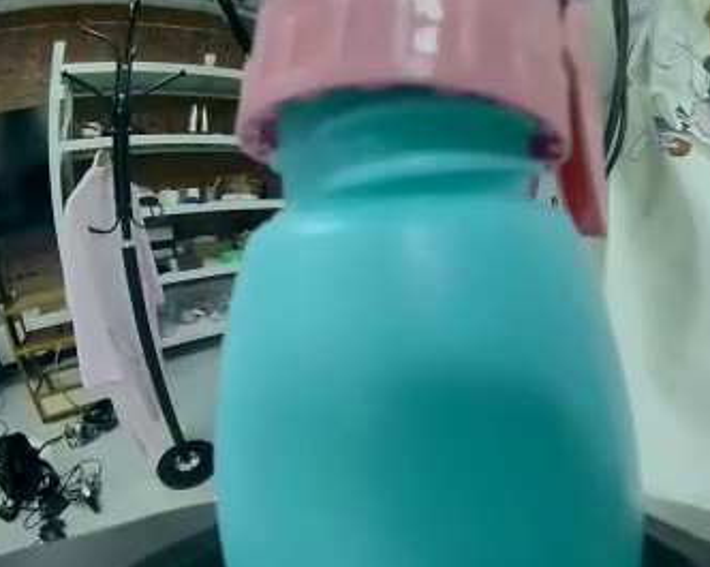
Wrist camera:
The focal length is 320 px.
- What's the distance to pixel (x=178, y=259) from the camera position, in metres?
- 2.264 m.
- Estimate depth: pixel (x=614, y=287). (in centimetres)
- 16.8 cm.
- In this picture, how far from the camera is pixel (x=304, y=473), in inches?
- 1.9 in.
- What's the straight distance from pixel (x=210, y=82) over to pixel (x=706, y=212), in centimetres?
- 262.7 cm.
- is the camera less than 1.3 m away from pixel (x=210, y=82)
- Nope.
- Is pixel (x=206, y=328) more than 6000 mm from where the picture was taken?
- Nope.
